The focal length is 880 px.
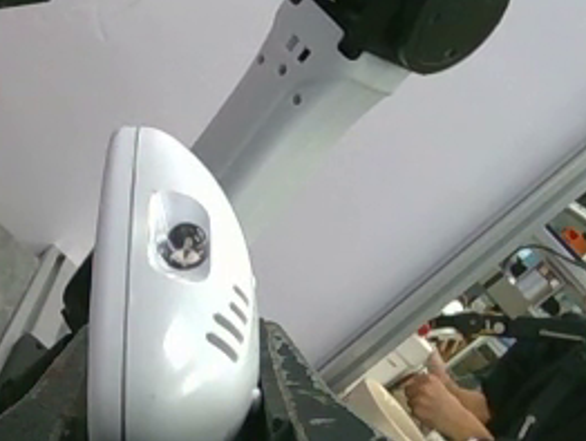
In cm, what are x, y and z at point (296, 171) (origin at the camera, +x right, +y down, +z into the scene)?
(0.1, -2.7, 48.7)

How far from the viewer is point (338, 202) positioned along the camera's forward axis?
0.87 metres

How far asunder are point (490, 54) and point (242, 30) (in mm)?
232

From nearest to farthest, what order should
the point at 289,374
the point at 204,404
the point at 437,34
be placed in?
the point at 204,404, the point at 289,374, the point at 437,34

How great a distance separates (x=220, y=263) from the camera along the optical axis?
10.1 centimetres

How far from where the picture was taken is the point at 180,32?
2.673 feet

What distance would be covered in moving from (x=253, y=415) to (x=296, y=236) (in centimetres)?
76.4

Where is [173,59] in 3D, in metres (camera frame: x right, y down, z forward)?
(-0.114, -0.152, 0.821)

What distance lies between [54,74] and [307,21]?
426 millimetres

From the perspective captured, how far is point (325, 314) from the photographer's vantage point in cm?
90.3

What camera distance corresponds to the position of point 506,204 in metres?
0.89

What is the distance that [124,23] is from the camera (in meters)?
0.80

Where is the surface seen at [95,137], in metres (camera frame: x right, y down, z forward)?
(-0.191, -0.080, 0.830)

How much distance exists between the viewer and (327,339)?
0.91m

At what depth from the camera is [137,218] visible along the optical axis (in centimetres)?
9.9

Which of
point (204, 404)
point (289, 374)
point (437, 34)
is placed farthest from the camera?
point (437, 34)

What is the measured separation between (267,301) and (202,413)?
31.49 inches

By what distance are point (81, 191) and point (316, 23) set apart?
1.509 ft

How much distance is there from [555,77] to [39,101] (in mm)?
488

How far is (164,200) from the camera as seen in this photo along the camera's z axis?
101mm

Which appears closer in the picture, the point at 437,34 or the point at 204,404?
the point at 204,404

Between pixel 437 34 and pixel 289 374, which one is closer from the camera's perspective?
pixel 289 374
